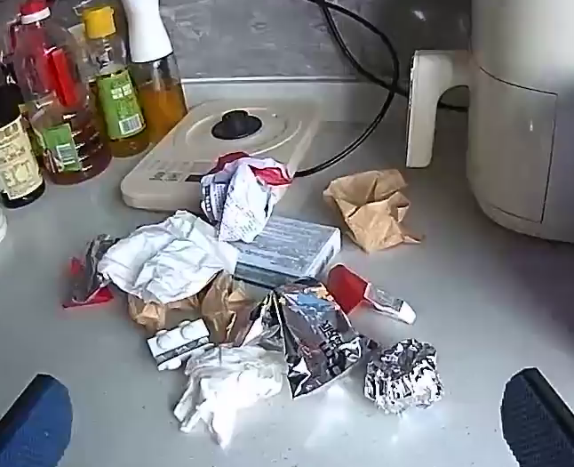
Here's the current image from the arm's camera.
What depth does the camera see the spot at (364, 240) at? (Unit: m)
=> approximately 0.440 m
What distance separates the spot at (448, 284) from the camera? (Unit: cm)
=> approximately 40.3 cm
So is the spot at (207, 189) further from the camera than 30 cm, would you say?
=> yes
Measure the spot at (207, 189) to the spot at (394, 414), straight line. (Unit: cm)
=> approximately 22.7 cm
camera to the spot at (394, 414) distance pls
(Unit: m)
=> approximately 0.316 m
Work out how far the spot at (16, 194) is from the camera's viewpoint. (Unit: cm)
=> approximately 57.7 cm
